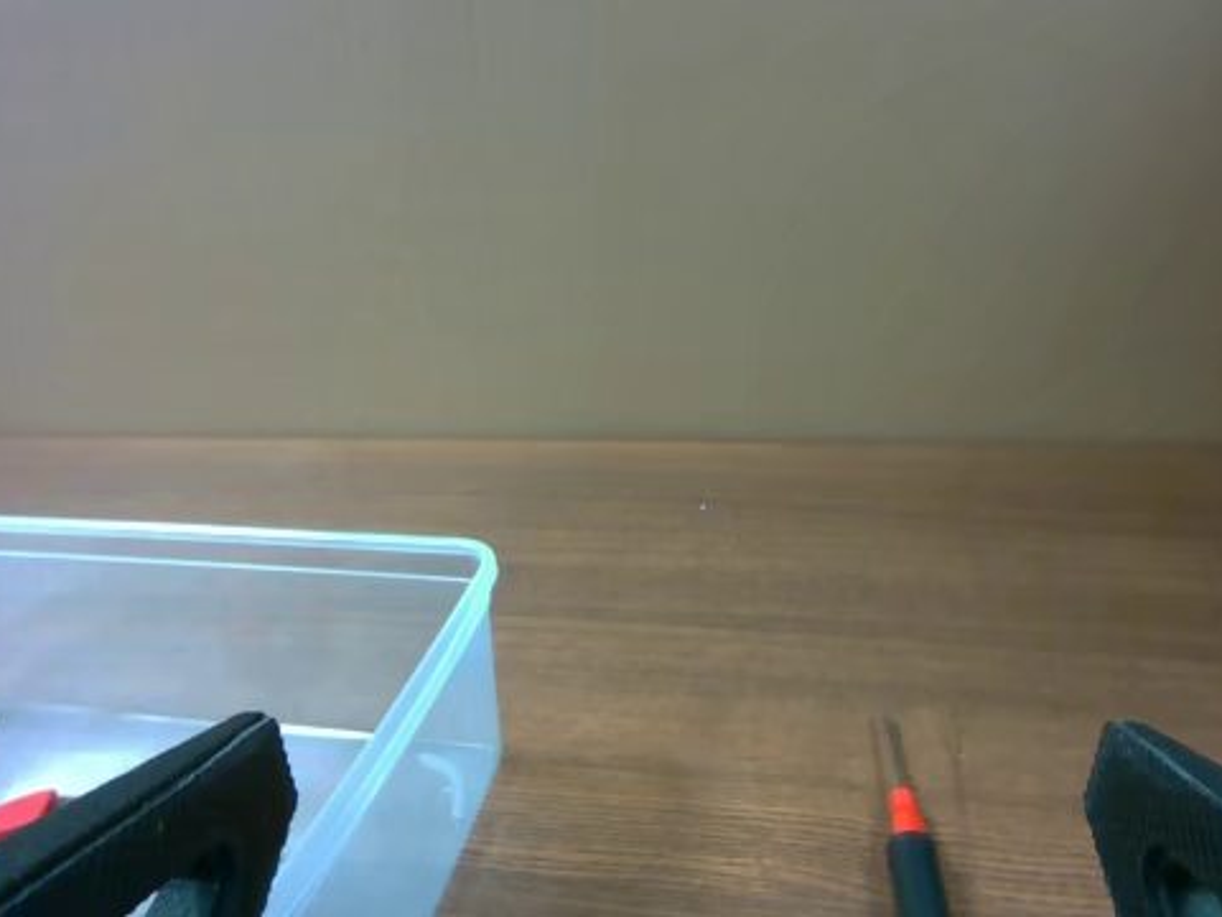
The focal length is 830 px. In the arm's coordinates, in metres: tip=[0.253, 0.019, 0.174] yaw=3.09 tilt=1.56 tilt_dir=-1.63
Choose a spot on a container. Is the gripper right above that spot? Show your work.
Container: at (85, 635)
Spot straight below the gripper: below the picture
Gap right in the picture ~ -0.274 m
Gap up in the picture ~ 0.221 m
Picture right, in the arm's axes = (cos(yaw), sin(yaw)) = (cos(3.09), sin(3.09)) = (-0.999, 0.052)
Picture up, in the arm's axes = (-sin(yaw), cos(yaw)) = (-0.052, -0.999)
Move = gap right * picture right + gap up * picture up = -0.274 * (-0.999, 0.052) + 0.221 * (-0.052, -0.999) = (0.262, -0.235) m
Target = tip + move = (0.253, 0.019) + (0.262, -0.235) = (0.515, -0.216) m
Distance to move = sqrt(0.262**2 + (-0.235)**2) = 0.352 m
Lined up (within 0.02 m)? 0.352 >= 0.02, so no
